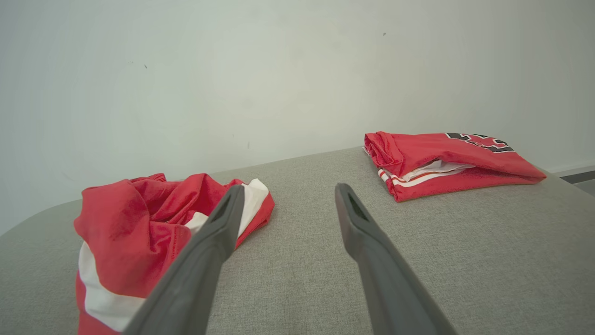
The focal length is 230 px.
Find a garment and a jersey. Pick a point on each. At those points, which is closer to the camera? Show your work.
Garment: pixel (135, 228), depth ≈ 19.3 cm
Jersey: pixel (446, 160), depth ≈ 29.2 cm
Compare the depths: 19.3 < 29.2
Closer: garment
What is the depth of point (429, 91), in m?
0.563
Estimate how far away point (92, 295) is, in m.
0.180
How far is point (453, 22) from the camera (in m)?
0.497
